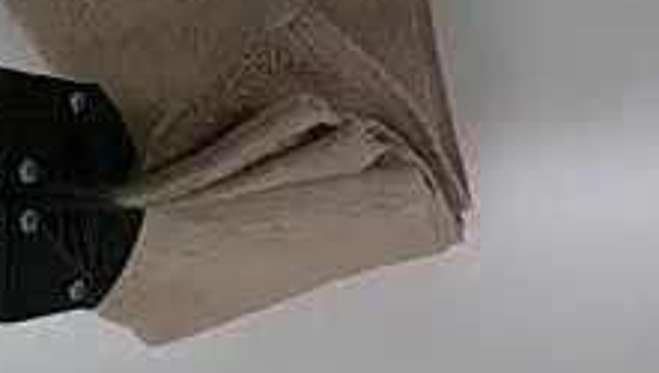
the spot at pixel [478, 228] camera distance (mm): 383
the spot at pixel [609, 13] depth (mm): 319
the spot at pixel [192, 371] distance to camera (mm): 417
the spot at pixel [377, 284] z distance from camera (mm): 397
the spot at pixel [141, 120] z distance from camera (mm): 301
